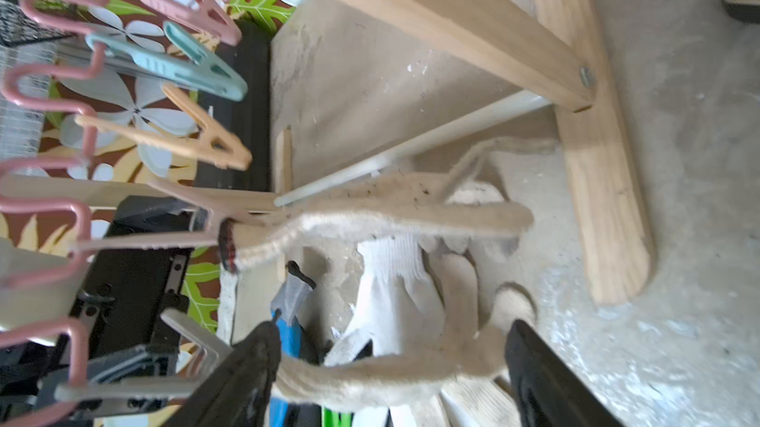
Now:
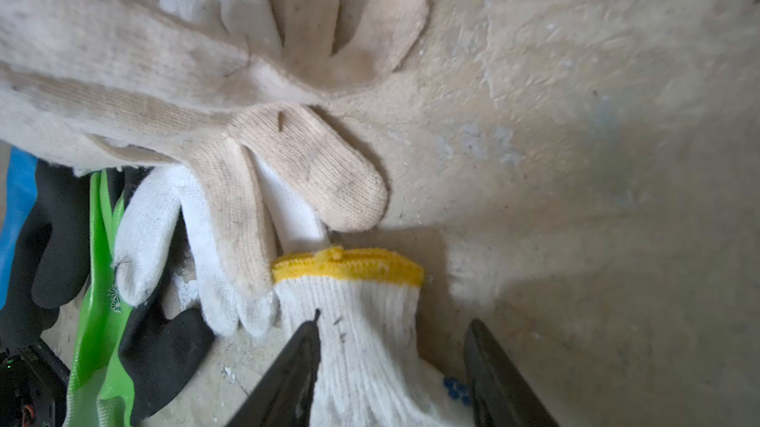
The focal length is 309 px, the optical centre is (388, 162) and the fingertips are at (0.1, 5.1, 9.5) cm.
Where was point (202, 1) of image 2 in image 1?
[392, 276]
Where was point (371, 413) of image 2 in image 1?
out of view
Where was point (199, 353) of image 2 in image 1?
out of view
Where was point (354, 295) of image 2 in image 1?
out of view
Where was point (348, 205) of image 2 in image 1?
out of view
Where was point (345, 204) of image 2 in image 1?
out of view
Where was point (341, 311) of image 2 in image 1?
out of view
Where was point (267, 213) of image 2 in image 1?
out of view
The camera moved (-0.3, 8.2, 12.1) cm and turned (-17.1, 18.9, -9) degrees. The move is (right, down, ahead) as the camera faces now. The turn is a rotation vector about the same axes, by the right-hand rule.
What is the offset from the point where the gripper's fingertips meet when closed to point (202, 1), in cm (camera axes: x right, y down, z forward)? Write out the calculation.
Match in image 1: (392, 276)
Lens distortion: small, but non-square pixels can throw off triangulation
Depth: about 16.0 cm
Right of the camera: about -9.7 cm
Down from the camera: about -7.8 cm
From the fingertips = (right, down, depth) - fingertips = (-9.7, -7.8, 16.0) - (0.1, 5.1, 9.5) = (-9.8, -12.9, 6.5) cm
If I closed now, would that point be between the fingertips? no
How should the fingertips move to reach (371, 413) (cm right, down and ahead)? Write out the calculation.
Match in image 1: out of view, so can't triangulate
Depth: about 9.8 cm
Right of the camera: about -0.5 cm
Down from the camera: about 7.4 cm
From the fingertips = (right, down, depth) - fingertips = (-0.5, 7.4, 9.8) - (0.1, 5.1, 9.5) = (-0.6, 2.3, 0.3) cm
If I closed now, would that point be between the fingertips? no
